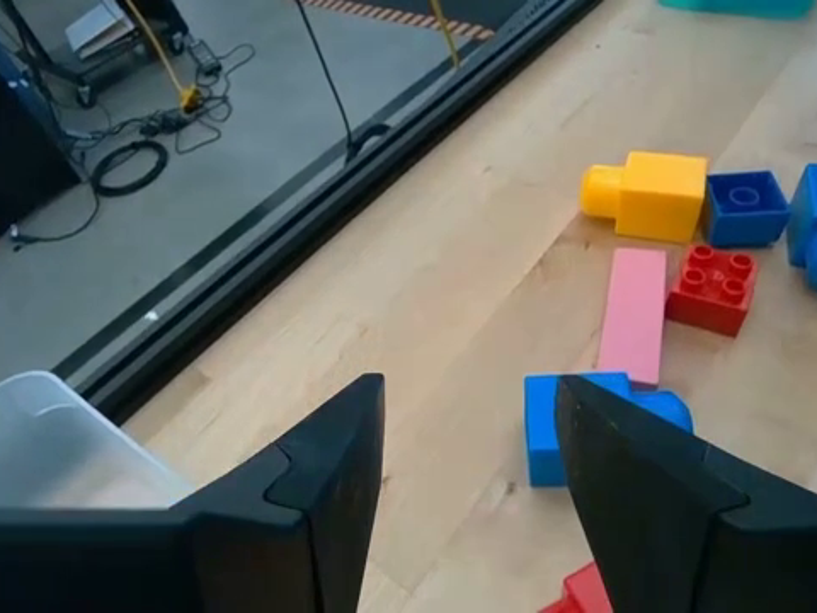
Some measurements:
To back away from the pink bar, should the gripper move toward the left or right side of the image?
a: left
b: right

a

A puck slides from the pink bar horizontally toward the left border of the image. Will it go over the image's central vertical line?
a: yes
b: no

a

